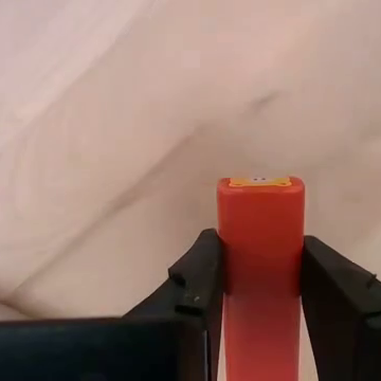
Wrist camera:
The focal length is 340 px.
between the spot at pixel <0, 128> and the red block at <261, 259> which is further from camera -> The spot at pixel <0, 128>.
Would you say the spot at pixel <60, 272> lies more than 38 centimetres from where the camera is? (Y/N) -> N.
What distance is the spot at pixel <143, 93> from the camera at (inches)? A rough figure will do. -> About 6 inches.
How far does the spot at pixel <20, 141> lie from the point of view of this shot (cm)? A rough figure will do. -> About 16 centimetres.
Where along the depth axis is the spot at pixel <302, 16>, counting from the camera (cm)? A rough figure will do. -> About 15 centimetres.
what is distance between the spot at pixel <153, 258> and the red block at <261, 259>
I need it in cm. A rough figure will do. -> About 8 centimetres.
